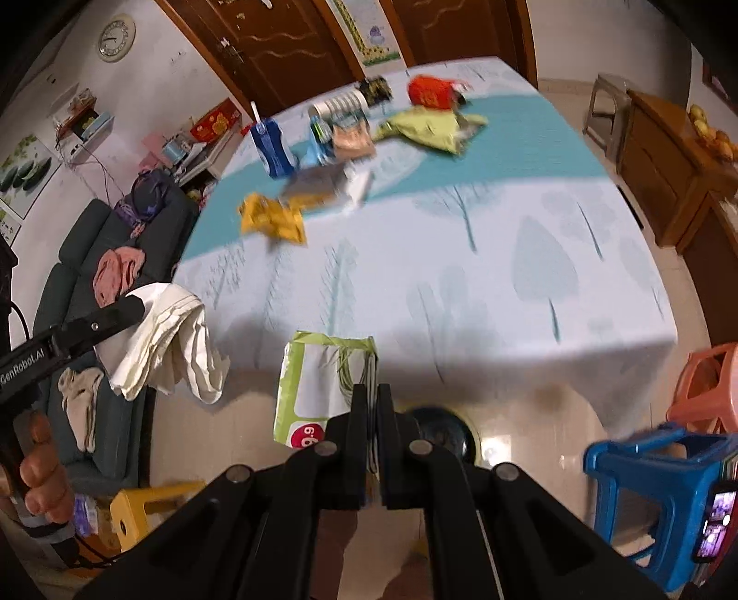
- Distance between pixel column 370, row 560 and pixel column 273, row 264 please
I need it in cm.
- 90.7 centimetres
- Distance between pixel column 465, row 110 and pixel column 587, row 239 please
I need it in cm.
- 27.4 centimetres
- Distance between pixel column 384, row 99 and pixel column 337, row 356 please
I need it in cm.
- 48.5 centimetres
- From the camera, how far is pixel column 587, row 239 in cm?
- 18.9 centimetres
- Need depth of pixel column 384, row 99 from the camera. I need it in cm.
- 39.1 centimetres
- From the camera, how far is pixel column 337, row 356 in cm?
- 12.3 centimetres
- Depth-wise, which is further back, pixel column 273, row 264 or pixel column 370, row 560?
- Pixel column 370, row 560
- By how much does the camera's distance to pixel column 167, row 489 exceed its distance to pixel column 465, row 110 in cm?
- 47.7 centimetres
